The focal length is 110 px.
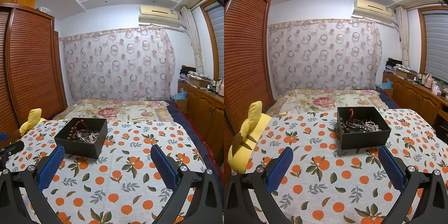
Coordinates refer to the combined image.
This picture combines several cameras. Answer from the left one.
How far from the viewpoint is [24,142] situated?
31.6cm

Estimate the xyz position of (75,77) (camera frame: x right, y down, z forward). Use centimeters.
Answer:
(-77.7, -75.4, 214.7)

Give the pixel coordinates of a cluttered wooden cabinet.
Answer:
(211, 106)

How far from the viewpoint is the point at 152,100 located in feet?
6.958

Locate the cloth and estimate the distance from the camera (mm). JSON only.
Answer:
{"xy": [125, 172], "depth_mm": 218}

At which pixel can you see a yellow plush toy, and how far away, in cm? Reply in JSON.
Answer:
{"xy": [30, 122], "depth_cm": 54.4}

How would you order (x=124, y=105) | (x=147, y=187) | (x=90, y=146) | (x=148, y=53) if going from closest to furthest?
1. (x=147, y=187)
2. (x=90, y=146)
3. (x=124, y=105)
4. (x=148, y=53)

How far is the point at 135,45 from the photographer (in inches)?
68.80

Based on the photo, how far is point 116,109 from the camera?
1.277 metres

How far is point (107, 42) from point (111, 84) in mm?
886

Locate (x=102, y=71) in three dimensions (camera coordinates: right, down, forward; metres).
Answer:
(-0.191, -0.827, 2.039)

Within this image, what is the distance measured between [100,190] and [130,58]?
2117 millimetres

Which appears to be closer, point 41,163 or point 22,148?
point 41,163

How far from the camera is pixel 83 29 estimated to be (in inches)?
67.26

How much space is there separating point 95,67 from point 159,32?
1.534m

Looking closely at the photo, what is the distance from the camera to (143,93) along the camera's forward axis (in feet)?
6.912

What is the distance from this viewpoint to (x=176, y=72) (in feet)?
5.946

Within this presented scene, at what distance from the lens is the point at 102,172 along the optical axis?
22.1 centimetres

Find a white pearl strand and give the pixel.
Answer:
[93, 138]

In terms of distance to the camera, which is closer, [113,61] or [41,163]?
[41,163]

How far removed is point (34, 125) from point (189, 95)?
2.107 meters

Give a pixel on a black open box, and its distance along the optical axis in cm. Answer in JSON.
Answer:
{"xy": [80, 146], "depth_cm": 25.1}
